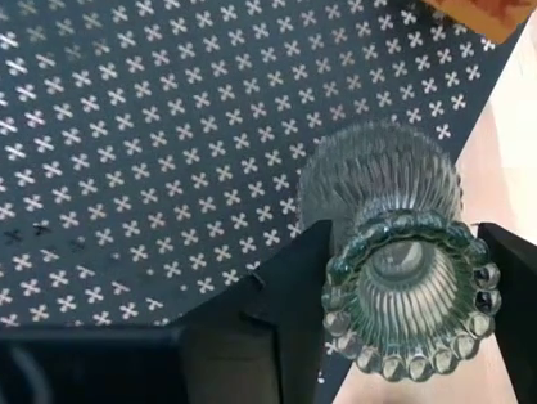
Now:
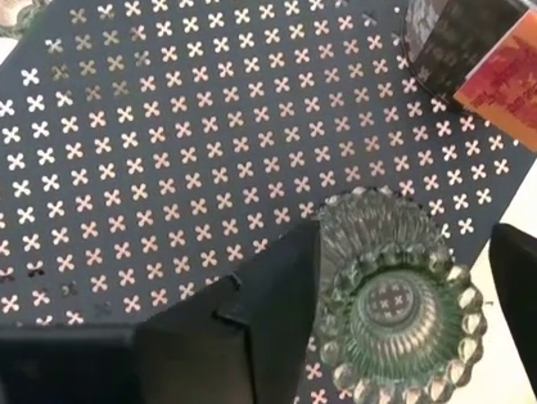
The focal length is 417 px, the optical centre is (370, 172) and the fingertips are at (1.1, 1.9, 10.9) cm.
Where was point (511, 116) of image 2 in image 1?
[474, 7]
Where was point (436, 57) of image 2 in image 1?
out of view
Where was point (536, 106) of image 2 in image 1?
out of view
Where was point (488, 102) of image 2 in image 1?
out of view
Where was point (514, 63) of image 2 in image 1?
out of view
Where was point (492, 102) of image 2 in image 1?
out of view
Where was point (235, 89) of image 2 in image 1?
[215, 38]
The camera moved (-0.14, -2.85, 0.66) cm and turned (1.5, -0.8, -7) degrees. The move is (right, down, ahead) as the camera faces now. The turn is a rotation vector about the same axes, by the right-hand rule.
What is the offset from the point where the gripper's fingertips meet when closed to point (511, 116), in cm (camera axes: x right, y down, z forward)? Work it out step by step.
Same point in image 1: (474, 7)
Lens distortion: small
With the camera's turn undone = (474, 7) rotated by (-1.5, 0.8, 7) degrees = (498, 33)
Disparity in y = 33 - 116 = -83 px
Pixels from centre = 33 - 172 = -139 px
Depth = (focal length * move down - pixels from centre * move ahead) / disparity = (417 * (-2.85) - (-139) * 0.66) / (-83) = (-1188.45 - (-91.74)) / (-83) = -1096.71 / (-83) = 13.2 cm
Right of the camera = (x - centre x) * depth / focal length = (511 - 370) * 13.2 / 417 = 4.5 cm
Down from the camera = (y - centre y) * depth / focal length = (116 - 172) * 13.2 / 417 = -1.8 cm
Offset = (right, down, depth) - fingertips = (4.5, -1.8, 13.2) - (1.1, 1.9, 10.9) = (3.4, -3.7, 2.3) cm
Would closing now pinch that exact spot? no
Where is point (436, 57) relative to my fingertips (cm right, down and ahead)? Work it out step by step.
Same point in image 1: out of view, so can't triangulate
Depth: about 16.1 cm
Right of the camera = (x - centre x) * depth / focal length = (436 - 370) * 16.1 / 417 = 2.5 cm
Down from the camera = (y - centre y) * depth / focal length = (57 - 172) * 16.1 / 417 = -4.4 cm
Offset = (right, down, depth) - fingertips = (2.5, -4.4, 16.1) - (1.1, 1.9, 10.9) = (1.4, -6.3, 5.2) cm
Would closing now pinch that exact spot? no
